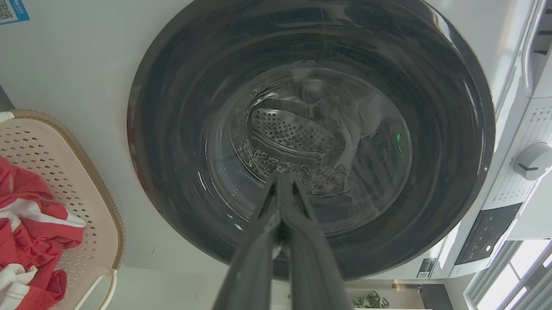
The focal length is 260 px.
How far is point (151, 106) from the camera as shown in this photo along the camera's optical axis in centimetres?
33.2

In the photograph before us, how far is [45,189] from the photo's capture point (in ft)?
1.305

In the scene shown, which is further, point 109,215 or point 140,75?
point 109,215

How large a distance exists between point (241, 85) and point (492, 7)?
287mm

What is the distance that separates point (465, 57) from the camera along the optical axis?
257 mm

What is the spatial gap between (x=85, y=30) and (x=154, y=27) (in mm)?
92

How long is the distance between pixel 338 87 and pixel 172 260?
1.652ft

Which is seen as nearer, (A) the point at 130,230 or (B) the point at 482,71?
(B) the point at 482,71

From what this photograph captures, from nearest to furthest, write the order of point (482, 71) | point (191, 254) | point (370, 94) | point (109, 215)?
1. point (482, 71)
2. point (370, 94)
3. point (109, 215)
4. point (191, 254)

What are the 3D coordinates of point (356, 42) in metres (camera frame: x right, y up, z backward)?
(0.085, 0.119, -0.278)

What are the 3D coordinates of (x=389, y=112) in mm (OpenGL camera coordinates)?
(144, 54, -330)

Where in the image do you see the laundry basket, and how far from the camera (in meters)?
(66, 181), 0.401 meters

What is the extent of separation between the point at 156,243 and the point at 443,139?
0.545m

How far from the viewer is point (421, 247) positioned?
39.6 cm

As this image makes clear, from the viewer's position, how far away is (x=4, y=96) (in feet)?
1.295

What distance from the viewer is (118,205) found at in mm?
478

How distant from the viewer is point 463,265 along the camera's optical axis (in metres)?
0.507

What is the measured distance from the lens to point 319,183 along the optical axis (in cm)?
43.2
